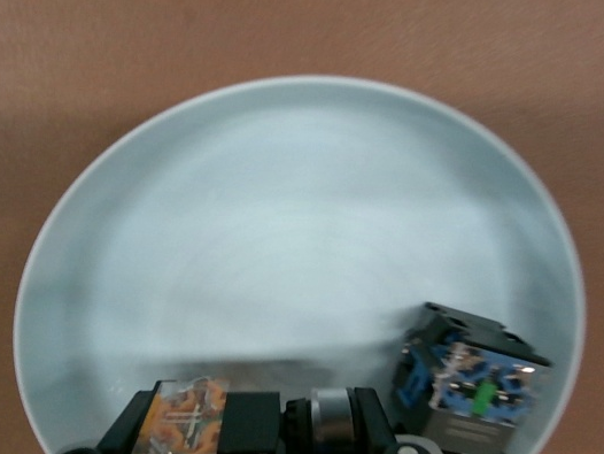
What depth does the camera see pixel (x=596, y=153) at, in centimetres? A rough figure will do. Somewhere near 15 centimetres.
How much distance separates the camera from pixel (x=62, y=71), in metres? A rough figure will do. That's 0.13 metres.
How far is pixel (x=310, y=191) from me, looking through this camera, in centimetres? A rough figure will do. 15 centimetres.
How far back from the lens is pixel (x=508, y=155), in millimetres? I'd estimate 129 millimetres.
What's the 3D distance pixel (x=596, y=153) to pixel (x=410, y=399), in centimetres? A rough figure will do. About 10 centimetres, straight-line.
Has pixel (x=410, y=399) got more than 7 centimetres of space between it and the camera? yes
